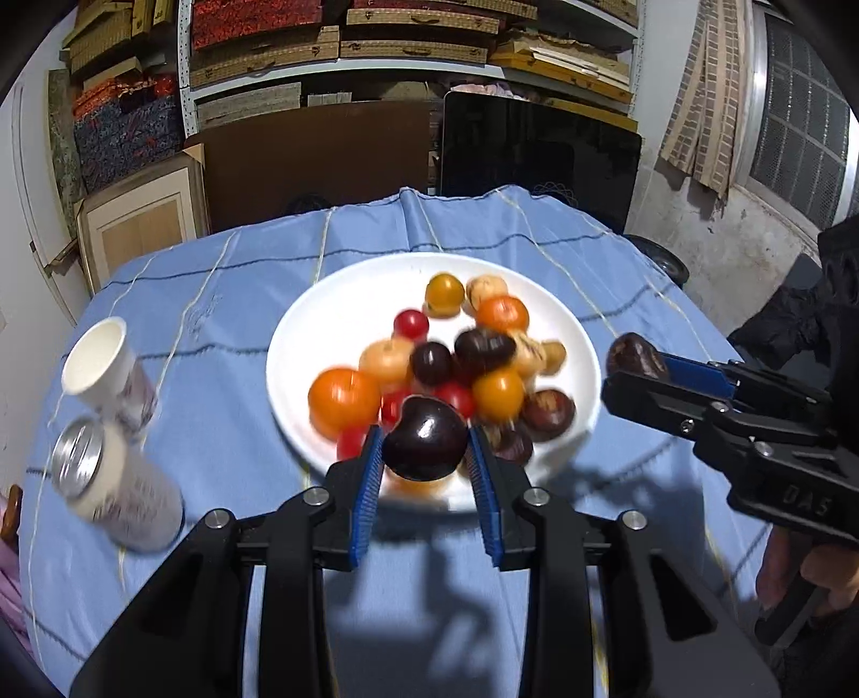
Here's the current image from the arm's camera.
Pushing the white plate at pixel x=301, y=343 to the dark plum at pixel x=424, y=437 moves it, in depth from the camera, closer
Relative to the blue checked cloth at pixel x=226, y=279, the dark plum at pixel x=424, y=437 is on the right in the image.
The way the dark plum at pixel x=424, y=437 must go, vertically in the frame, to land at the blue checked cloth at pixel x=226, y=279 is up.
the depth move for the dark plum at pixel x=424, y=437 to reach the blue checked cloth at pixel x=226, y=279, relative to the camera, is farther
